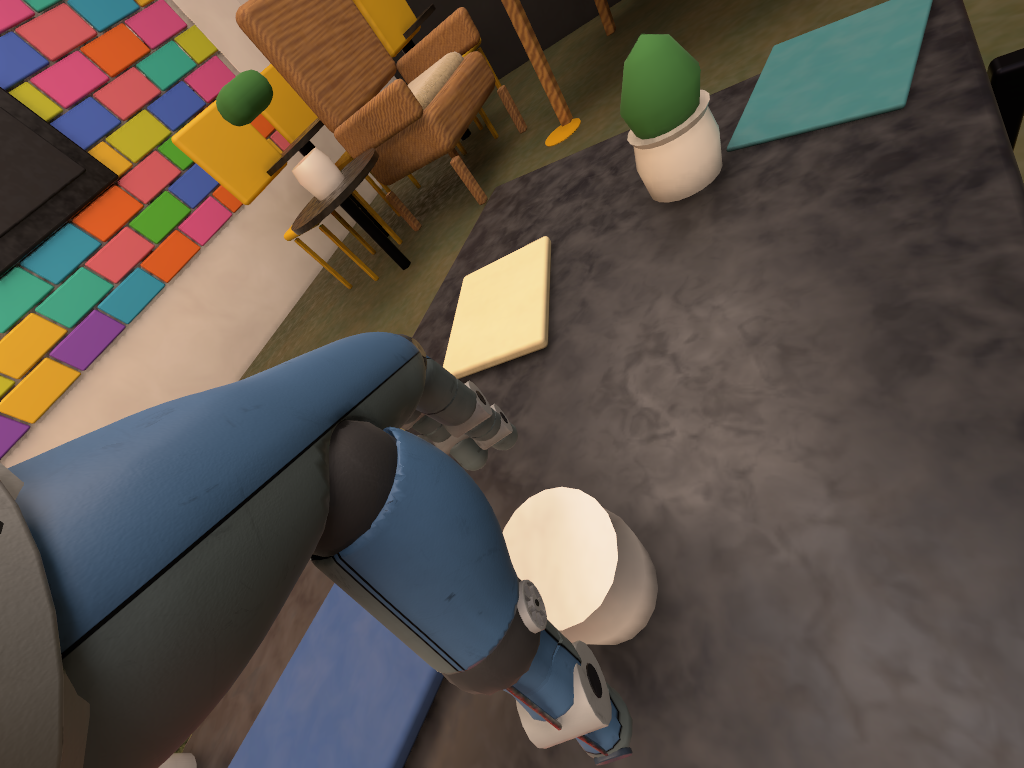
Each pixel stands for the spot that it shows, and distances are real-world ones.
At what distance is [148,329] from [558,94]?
2.945 meters

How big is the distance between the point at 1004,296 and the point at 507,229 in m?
0.751

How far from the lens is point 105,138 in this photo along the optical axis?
2533 millimetres

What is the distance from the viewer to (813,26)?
4.981 feet

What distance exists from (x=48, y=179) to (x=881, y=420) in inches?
146.69

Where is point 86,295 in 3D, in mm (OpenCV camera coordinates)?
(-2560, -532, 2443)

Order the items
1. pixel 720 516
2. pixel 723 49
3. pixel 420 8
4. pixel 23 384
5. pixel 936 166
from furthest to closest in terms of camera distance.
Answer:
pixel 420 8 > pixel 23 384 > pixel 723 49 > pixel 936 166 > pixel 720 516

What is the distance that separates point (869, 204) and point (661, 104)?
10.66 inches

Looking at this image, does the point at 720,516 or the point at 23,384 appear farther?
the point at 23,384

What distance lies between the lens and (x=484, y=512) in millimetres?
128

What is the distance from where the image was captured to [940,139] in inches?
17.29

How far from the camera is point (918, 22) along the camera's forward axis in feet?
1.786

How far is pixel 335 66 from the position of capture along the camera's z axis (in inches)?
87.75

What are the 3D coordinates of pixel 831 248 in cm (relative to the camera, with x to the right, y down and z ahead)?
(34.5, -14.6, 43.8)

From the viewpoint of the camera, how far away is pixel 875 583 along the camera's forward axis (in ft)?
0.915

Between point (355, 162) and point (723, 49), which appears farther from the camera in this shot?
point (355, 162)

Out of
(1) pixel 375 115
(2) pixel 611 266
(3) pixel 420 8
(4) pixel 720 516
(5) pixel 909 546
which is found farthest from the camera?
(3) pixel 420 8

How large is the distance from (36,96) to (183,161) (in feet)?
2.191

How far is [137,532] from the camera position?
0.205 feet

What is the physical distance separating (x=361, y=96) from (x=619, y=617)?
2.909 metres

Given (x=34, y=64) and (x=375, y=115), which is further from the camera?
(x=34, y=64)

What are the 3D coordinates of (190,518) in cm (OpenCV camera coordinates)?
(-5.4, 2.3, 6.8)

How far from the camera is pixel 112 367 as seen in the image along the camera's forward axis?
2541 mm
